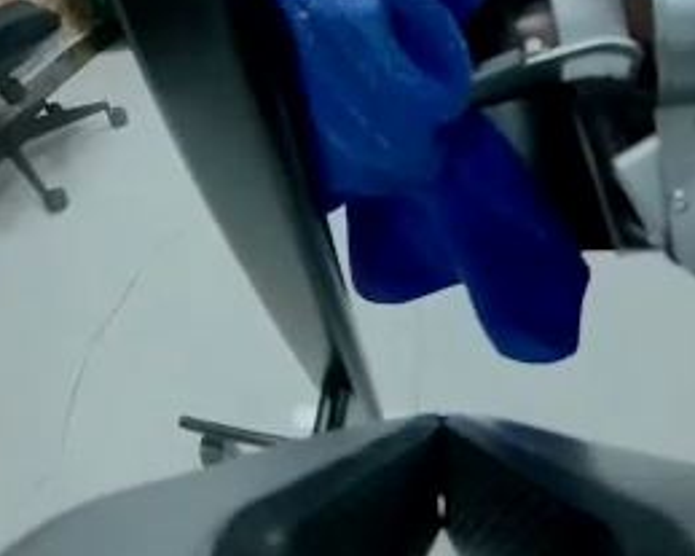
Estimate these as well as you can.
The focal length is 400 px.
**Question:** How far is it from the spot at (x=100, y=267) over to the spot at (x=664, y=267), in mm?
**Answer:** 1234 millimeters

**Question:** How much distance separates the camera from the spot at (x=256, y=374), in mm?
**Answer:** 710 millimeters

**Question:** Quick check: how far is the spot at (x=256, y=374) from the spot at (x=613, y=355), in mm?
**Answer:** 625 millimeters

**Question:** Judging from the image, how far is the spot at (x=589, y=41) from the spot at (x=682, y=143), in mm?
**Answer:** 43 millimeters

**Question:** For this image, determine the depth of the spot at (x=613, y=355). (in mm)
**Answer:** 622 millimeters

**Question:** What's the range from the camera to the spot at (x=589, y=41), in mm?
**Answer:** 95 millimeters

